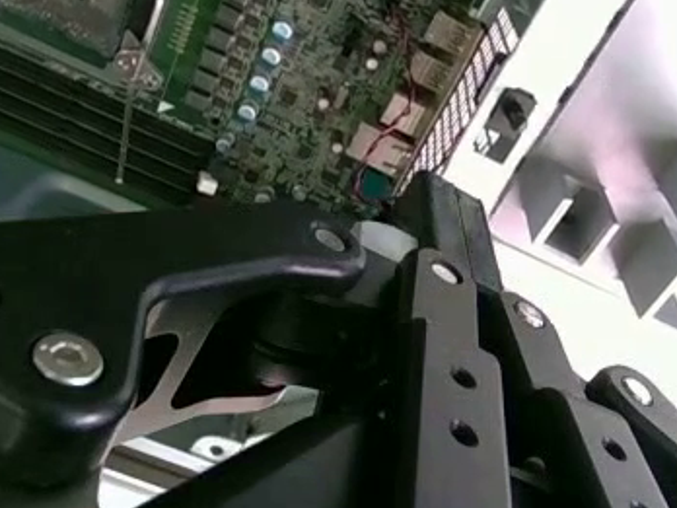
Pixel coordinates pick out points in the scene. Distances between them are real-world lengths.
Q1. how far between the point at column 10, row 435 and the point at column 621, row 417
A1. 0.07 metres

Q2. Estimate the distance from the camera to the point at column 10, row 435.
A2. 0.07 metres

Q3. Can you estimate how far the point at column 71, row 240 is from the point at column 259, row 10?
A3. 0.26 metres

